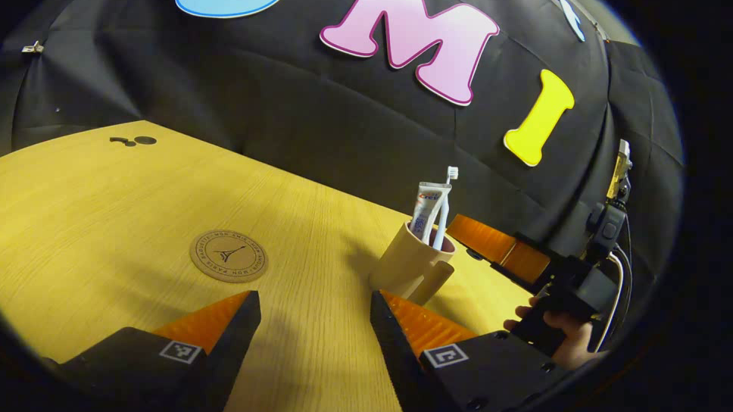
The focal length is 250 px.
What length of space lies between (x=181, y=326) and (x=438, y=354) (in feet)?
0.389

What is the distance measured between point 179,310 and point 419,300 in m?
0.233

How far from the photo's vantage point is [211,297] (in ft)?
0.545

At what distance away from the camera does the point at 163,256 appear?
0.552 feet

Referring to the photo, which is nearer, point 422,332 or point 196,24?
point 422,332

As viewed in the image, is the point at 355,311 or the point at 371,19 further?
the point at 371,19

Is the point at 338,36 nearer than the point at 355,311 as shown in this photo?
No

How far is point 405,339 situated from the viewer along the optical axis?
0.100 metres

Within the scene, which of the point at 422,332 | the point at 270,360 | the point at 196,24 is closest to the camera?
the point at 422,332

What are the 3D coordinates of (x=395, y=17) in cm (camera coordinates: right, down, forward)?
(8.7, -43.4, 35.3)

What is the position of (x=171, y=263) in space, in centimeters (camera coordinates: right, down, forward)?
(-17.9, 6.8, 16.8)

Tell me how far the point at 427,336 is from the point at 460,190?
0.572 m

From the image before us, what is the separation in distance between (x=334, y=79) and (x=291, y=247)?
373 millimetres

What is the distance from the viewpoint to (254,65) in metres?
0.374

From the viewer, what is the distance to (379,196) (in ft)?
1.989

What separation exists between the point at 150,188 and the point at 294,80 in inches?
14.07

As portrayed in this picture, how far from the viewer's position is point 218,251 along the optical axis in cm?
22.1

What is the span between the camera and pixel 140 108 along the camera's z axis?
0.367 meters

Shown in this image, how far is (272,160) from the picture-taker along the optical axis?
1.730 ft

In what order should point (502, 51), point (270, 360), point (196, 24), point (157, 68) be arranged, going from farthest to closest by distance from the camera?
1. point (502, 51)
2. point (157, 68)
3. point (196, 24)
4. point (270, 360)

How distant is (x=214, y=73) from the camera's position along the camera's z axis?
367 mm

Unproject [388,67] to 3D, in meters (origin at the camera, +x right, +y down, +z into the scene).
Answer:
(0.057, -0.316, 0.421)

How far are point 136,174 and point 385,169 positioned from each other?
0.504m
